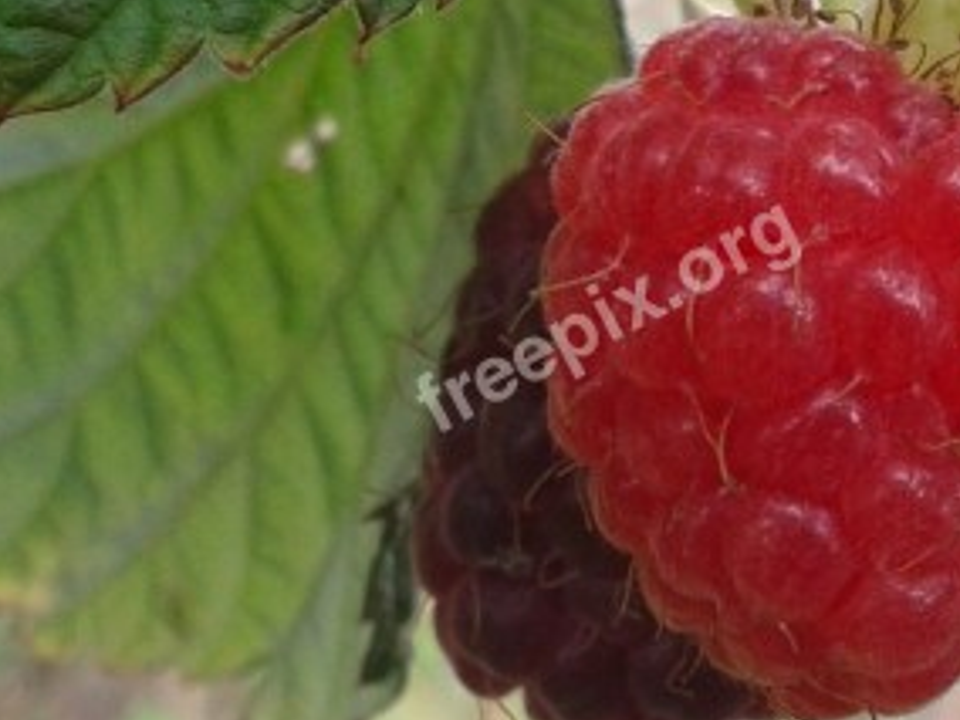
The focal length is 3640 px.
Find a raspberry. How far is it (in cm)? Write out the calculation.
Position in the image: (840, 360)
Opposite edges: (725, 21), (948, 684)
Apparent span = sqrt((948 - 725)**2 + (684 - 21)**2) = 699 px
True span ~ 2.0 cm
Depth = focal length * true span / apparent span = 3640 * 2.0 / 699 = 10.4 cm
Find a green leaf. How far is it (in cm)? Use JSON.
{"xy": [103, 332], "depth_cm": 13.5}
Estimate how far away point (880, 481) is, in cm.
10.6
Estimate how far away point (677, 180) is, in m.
0.105
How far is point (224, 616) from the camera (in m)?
0.140
